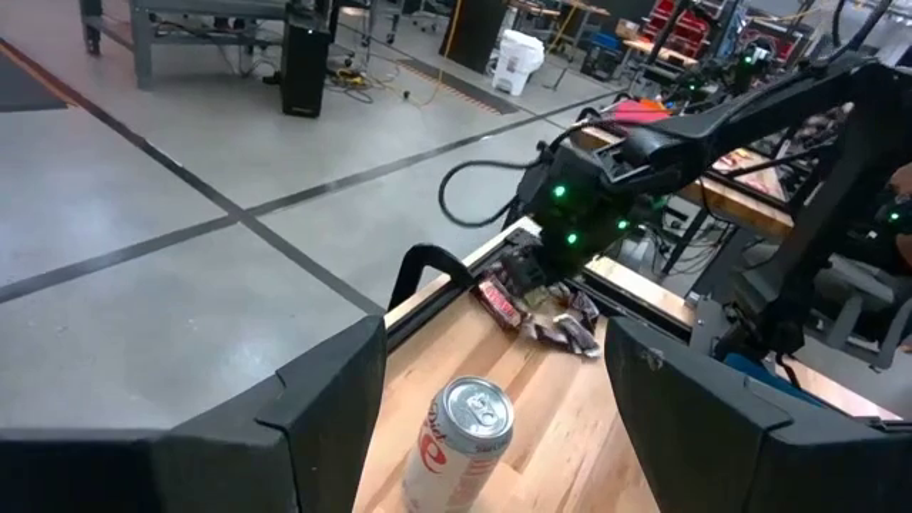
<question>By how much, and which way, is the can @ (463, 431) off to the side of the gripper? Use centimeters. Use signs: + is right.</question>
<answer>-0.7</answer>
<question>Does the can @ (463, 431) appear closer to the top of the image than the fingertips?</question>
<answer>no</answer>
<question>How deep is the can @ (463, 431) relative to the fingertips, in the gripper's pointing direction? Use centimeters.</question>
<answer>16.4</answer>
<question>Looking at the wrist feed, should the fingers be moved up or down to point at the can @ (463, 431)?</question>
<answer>down</answer>
